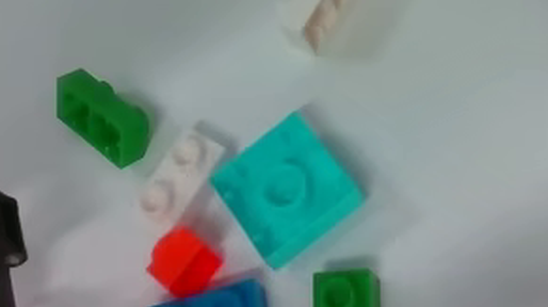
- wondering how long the small green plastic block at [110, 123] is
Answer in millimeters. Return JSON.
- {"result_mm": 35}
